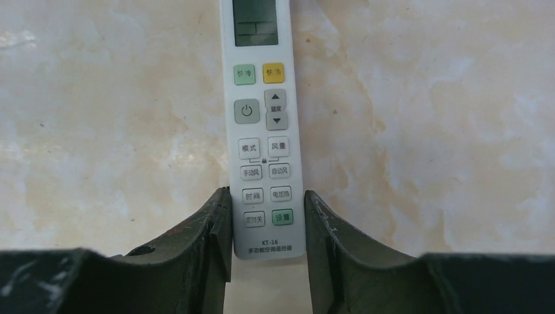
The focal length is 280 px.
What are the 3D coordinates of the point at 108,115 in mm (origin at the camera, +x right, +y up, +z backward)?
(-96, 25, -160)

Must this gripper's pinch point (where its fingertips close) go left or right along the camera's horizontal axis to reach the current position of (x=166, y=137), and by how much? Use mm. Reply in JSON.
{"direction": "left", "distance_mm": 58}

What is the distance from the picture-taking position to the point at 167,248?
7.6 centimetres

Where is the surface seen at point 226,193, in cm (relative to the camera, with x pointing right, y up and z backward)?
(-2.4, -1.6, -13.6)

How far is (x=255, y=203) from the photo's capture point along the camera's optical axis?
0.446 ft

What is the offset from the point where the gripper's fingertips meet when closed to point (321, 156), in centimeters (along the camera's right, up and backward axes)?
(2.8, 2.2, -0.7)

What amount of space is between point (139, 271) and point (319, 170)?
12.1 cm

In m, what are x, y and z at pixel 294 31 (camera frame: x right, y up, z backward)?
(0.010, 0.072, -0.159)

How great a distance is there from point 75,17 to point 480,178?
9.72 inches

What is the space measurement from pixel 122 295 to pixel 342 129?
0.440ft

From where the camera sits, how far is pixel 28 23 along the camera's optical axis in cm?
16.3

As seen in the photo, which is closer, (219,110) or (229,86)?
(229,86)

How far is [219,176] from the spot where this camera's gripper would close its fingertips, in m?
0.031

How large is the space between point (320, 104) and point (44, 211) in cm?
16.7

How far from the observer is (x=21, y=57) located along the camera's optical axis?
0.532 feet

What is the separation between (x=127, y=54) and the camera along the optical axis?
16.1cm

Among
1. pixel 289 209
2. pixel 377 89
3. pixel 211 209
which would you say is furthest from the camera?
pixel 377 89

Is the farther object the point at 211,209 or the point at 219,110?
the point at 219,110

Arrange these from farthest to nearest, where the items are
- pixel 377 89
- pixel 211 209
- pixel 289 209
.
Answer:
1. pixel 377 89
2. pixel 289 209
3. pixel 211 209

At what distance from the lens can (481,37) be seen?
156 mm

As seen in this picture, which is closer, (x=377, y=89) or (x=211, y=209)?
(x=211, y=209)

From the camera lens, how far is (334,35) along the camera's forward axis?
6.24 inches

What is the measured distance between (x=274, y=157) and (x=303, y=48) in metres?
0.067

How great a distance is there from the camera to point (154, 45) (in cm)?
16.1

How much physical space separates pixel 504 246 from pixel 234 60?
17.3 cm

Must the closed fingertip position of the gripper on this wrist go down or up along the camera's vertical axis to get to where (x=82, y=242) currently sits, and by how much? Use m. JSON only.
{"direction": "down", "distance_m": 0.026}

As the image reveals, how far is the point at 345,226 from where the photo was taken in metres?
0.097
